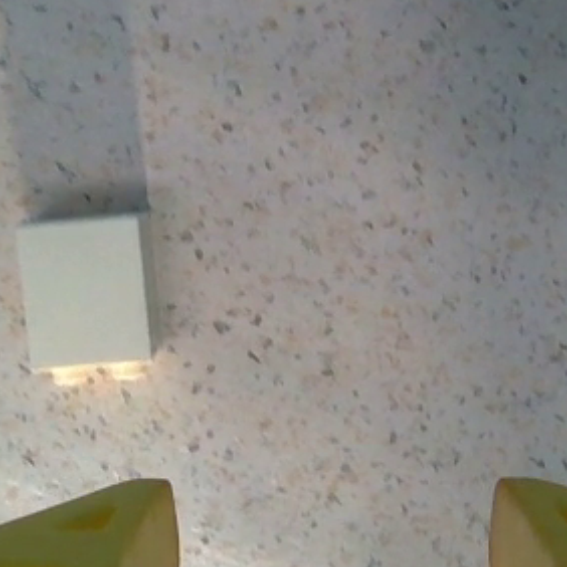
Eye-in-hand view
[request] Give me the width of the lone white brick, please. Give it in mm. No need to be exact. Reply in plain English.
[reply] Best guess: 32 millimeters.
